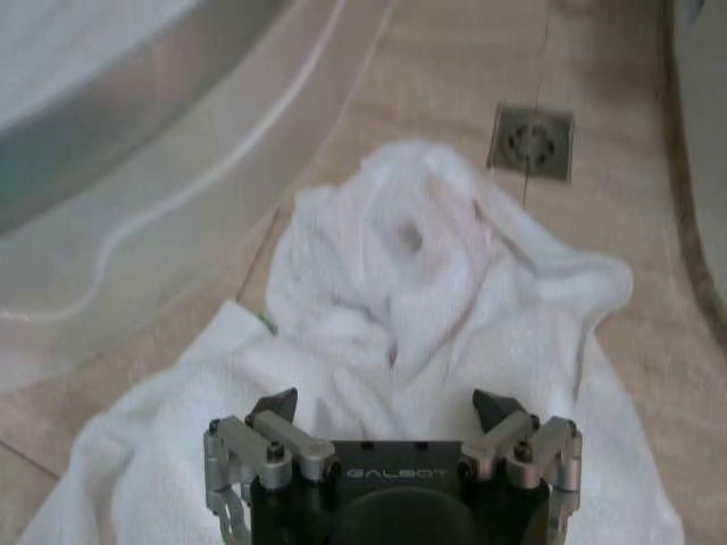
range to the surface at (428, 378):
24.8 centimeters
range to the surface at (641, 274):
34.3 centimeters
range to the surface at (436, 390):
24.3 centimeters
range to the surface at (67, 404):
35.4 centimeters
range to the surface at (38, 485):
32.4 centimeters
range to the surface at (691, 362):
30.5 centimeters
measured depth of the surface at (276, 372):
26.3 centimeters
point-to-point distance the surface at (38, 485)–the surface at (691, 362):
57.2 centimeters
